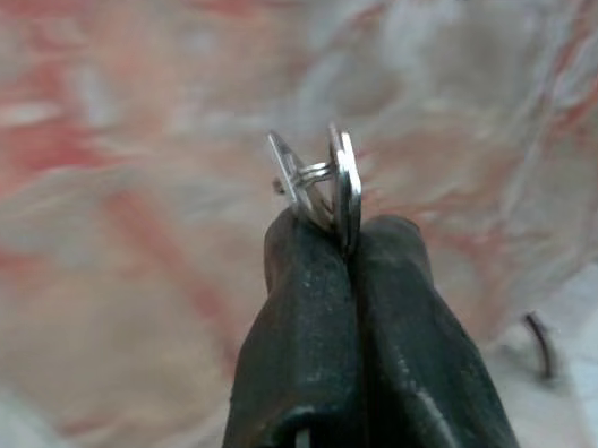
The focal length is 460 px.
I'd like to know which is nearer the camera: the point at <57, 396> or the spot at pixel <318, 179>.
The spot at pixel <318, 179> is nearer the lens.
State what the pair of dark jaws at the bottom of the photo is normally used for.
Gripping and holding objects
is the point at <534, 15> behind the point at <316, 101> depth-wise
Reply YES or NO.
YES
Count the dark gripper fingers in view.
There are two dark gripper fingers.
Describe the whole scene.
Two dark gripper fingers reach up from the bottom of the photo, with a small shiny metal object at their tips. Behind them is a blurry, pale surface with reddish and beige patches. A thin dark curved item lies near the right edge.
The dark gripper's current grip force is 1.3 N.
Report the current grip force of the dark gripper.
1.3 N
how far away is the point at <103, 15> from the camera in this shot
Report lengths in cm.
About 21.8 cm from the camera.
